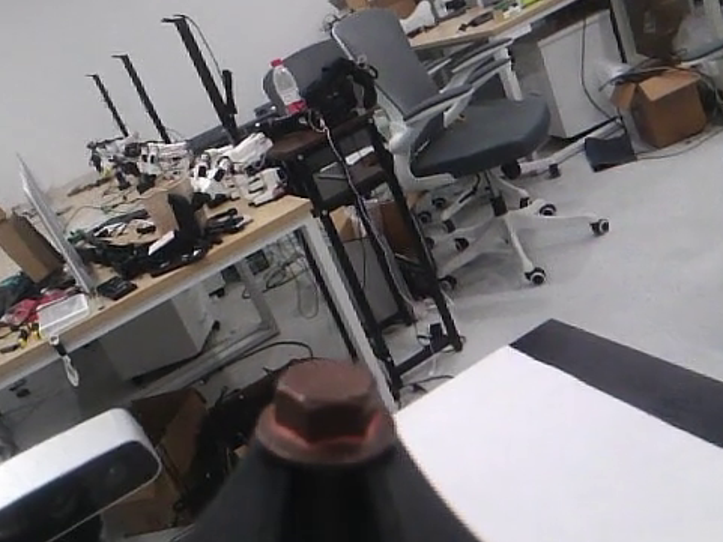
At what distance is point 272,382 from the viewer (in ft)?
7.74

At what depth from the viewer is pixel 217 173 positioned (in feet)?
6.94

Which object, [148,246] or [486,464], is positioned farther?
[148,246]

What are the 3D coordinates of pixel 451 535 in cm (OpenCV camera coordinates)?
(1.0, 3.0, 8.4)

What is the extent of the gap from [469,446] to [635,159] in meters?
2.96

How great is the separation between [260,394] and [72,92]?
2575mm

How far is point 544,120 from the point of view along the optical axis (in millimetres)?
2730

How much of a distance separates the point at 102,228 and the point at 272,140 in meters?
0.65

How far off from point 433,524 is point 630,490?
62.9 cm

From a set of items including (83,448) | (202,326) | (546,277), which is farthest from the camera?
(202,326)

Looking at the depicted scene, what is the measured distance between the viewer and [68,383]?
3566 millimetres

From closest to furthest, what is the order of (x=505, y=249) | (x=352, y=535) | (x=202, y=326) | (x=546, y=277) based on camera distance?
(x=352, y=535) → (x=546, y=277) → (x=505, y=249) → (x=202, y=326)

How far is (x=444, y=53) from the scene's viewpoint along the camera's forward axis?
370.1cm

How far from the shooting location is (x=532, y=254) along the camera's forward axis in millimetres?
2948

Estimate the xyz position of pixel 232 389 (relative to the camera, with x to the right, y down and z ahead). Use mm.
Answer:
(-514, 472, 2904)

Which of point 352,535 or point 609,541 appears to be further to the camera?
point 609,541

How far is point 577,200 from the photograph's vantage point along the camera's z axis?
10.641ft

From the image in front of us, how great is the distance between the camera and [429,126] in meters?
2.81

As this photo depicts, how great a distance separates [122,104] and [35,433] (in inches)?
76.11

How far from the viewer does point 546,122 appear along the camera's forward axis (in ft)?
8.96

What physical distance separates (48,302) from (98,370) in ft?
5.54

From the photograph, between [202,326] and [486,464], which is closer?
[486,464]

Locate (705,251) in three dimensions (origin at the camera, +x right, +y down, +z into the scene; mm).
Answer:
(1109, -63, 2452)
